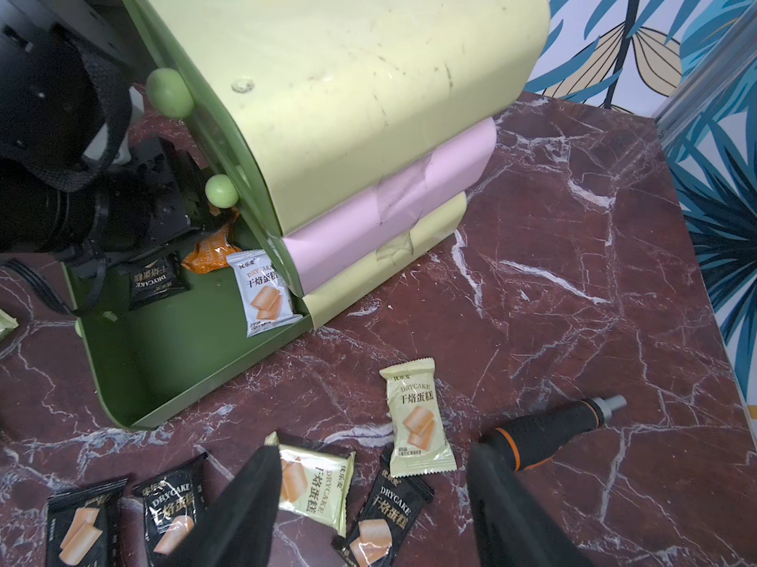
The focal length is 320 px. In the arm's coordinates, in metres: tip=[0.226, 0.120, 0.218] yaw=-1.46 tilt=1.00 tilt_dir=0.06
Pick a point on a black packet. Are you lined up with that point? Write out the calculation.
Black packet: at (95, 499)
Where the gripper would land if lowered vertically: (355, 473)
Error right in the image ≈ -0.199 m
Error up in the image ≈ -0.018 m
Image right, in the arm's axes = (cos(yaw), sin(yaw)) = (cos(-1.46), sin(-1.46)) = (0.111, -0.994)
Image up, in the arm's axes = (-sin(yaw), cos(yaw)) = (0.994, 0.111)
Move = error right × image right + error up × image up = -0.199 × (0.111, -0.994) + (-0.018) × (0.994, 0.111) = (-0.040, 0.196) m
New position = tip + move = (0.226, 0.120) + (-0.040, 0.196) = (0.186, 0.316) m
Distance to move = √((-0.040)² + 0.196²) = 0.200 m
Lined up (within 0.02 m)? 0.200 ≥ 0.02, so no
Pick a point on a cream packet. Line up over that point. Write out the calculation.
Cream packet: at (423, 453)
Where the gripper would land if lowered vertically: (355, 473)
Error right in the image ≈ 0.056 m
Error up in the image ≈ 0.013 m
Image right, in the arm's axes = (cos(yaw), sin(yaw)) = (cos(-1.46), sin(-1.46)) = (0.111, -0.994)
Image up, in the arm's axes = (-sin(yaw), cos(yaw)) = (0.994, 0.111)
Move = error right × image right + error up × image up = 0.056 × (0.111, -0.994) + 0.013 × (0.994, 0.111) = (0.019, -0.054) m
New position = tip + move = (0.226, 0.120) + (0.019, -0.054) = (0.245, 0.066) m
Distance to move = √(0.019² + (-0.054)²) = 0.057 m
Lined up before the move (within 0.02 m)? 0.057 ≥ 0.02, so no
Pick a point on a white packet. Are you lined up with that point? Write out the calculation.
White packet: at (262, 286)
Where the gripper would land if lowered vertically: (355, 473)
Error right in the image ≈ -0.098 m
Error up in the image ≈ 0.149 m
Image right, in the arm's axes = (cos(yaw), sin(yaw)) = (cos(-1.46), sin(-1.46)) = (0.111, -0.994)
Image up, in the arm's axes = (-sin(yaw), cos(yaw)) = (0.994, 0.111)
Move = error right × image right + error up × image up = -0.098 × (0.111, -0.994) + 0.149 × (0.994, 0.111) = (0.137, 0.114) m
New position = tip + move = (0.226, 0.120) + (0.137, 0.114) = (0.363, 0.234) m
Distance to move = √(0.137² + 0.114²) = 0.178 m
Lined up (within 0.02 m)? 0.178 ≥ 0.02, so no
